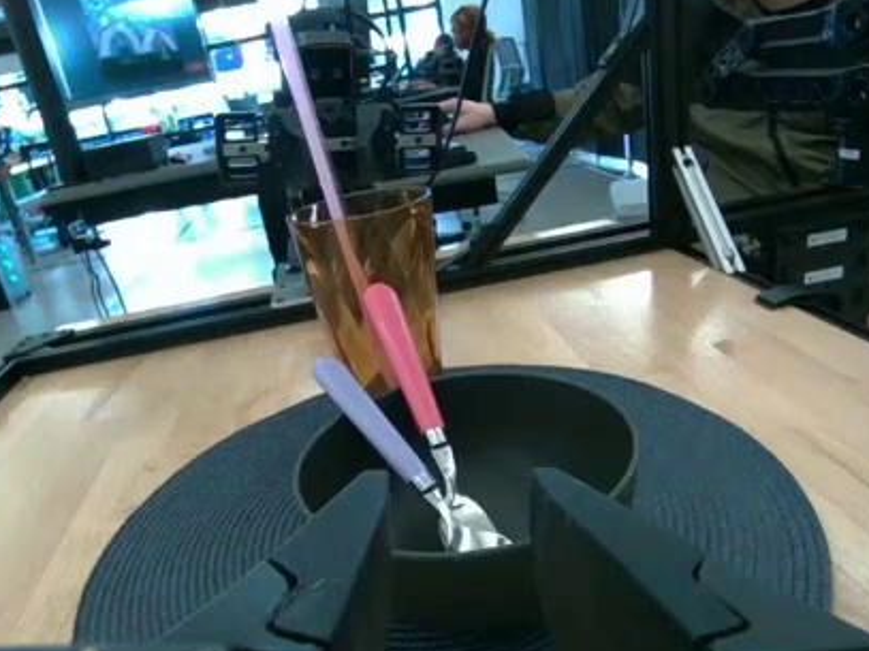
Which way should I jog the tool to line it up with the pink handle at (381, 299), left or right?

left

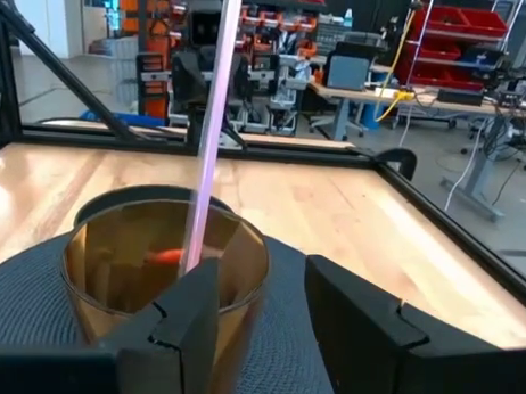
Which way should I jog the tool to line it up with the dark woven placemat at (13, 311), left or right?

left

